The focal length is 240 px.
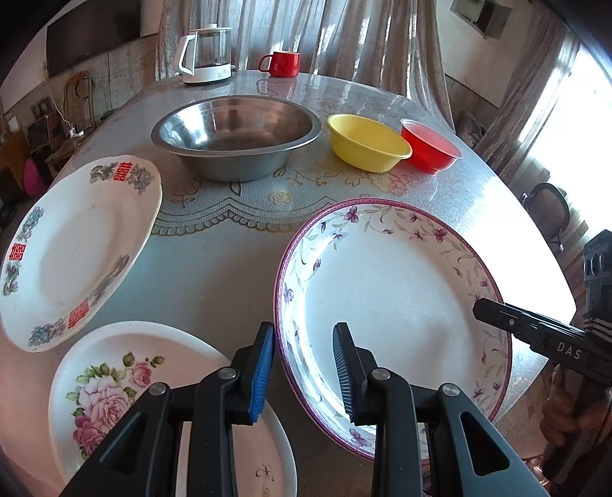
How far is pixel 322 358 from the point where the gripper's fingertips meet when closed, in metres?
0.023

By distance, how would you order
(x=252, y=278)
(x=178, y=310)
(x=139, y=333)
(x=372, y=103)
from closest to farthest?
(x=139, y=333) → (x=178, y=310) → (x=252, y=278) → (x=372, y=103)

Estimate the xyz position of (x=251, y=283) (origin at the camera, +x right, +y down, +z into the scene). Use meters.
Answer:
(-0.036, 0.011, 0.158)

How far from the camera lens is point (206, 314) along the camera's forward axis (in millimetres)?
140

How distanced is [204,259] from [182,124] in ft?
0.534

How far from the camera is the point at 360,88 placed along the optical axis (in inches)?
23.62

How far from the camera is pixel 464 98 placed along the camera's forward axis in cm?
161.9

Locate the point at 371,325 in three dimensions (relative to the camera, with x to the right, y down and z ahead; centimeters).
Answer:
(4.6, 4.0, 15.2)

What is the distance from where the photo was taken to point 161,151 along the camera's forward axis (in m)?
0.229

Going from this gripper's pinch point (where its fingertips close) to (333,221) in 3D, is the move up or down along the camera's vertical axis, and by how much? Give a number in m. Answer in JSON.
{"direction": "up", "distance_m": 0.068}

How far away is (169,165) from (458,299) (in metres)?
0.324

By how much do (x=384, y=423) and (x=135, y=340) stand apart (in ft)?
0.408

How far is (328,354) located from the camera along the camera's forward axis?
13.4 cm

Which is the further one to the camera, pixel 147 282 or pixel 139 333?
pixel 147 282

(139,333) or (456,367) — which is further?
(456,367)

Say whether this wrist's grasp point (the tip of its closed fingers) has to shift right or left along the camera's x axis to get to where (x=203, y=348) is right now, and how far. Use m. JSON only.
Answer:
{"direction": "left", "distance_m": 0.049}

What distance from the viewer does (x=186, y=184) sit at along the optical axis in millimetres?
201

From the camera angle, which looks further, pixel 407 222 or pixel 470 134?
pixel 470 134

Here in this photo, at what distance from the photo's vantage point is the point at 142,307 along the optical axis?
0.431ft

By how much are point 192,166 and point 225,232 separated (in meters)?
0.070

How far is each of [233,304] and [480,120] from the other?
10.276 feet

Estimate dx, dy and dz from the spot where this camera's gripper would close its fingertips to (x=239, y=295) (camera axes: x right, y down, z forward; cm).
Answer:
(-4.3, -1.6, 2.1)

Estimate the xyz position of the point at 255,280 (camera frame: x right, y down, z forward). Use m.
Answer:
(-0.033, 0.009, 0.160)

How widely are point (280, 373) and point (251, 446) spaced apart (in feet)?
0.159

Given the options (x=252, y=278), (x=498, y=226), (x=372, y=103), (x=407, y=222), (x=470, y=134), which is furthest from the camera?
(x=470, y=134)

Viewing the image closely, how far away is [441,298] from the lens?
6.92 inches

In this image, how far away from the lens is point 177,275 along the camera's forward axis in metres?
0.150
